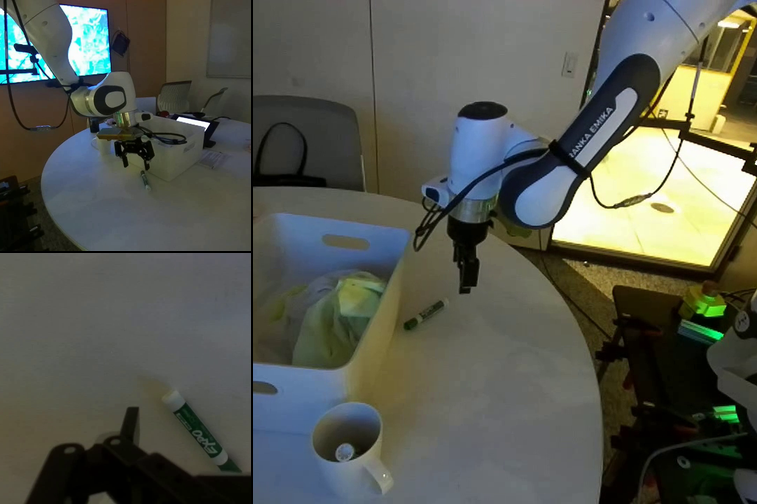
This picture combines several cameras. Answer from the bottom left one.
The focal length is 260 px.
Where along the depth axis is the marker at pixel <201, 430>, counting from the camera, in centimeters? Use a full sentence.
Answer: The distance from the camera to the marker at pixel <201, 430> is 25.3 cm.
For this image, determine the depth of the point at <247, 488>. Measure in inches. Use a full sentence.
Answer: The z-distance from the camera to the point at <247, 488> is 3.3 in.
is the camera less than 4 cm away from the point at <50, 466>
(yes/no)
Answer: No
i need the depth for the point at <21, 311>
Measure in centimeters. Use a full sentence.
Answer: The distance between the lens and the point at <21, 311> is 29.0 cm.
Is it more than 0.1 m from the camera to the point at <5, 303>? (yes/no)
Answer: Yes
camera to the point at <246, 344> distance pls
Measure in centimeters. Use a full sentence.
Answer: In this image, the depth of the point at <246, 344> is roughly 22.7 cm.
